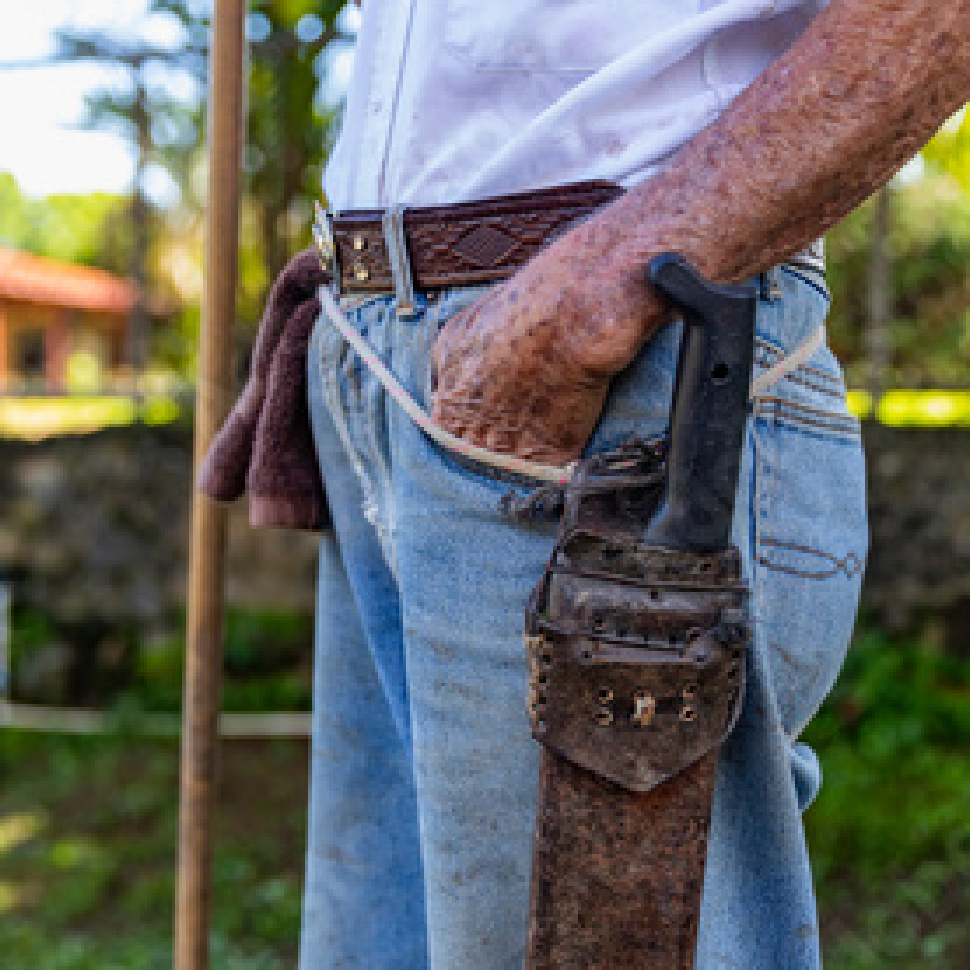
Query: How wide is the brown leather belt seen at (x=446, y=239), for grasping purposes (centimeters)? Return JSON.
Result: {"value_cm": 3.5}
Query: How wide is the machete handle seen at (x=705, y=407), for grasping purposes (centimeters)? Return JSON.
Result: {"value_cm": 3.2}
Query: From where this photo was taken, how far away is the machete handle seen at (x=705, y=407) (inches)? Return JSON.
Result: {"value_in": 41.4}
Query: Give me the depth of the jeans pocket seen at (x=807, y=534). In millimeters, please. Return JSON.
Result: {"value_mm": 1146}
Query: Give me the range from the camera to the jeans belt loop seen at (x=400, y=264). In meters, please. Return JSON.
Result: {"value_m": 1.149}
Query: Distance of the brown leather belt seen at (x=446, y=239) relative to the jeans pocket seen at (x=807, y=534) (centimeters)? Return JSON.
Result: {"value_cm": 21.9}
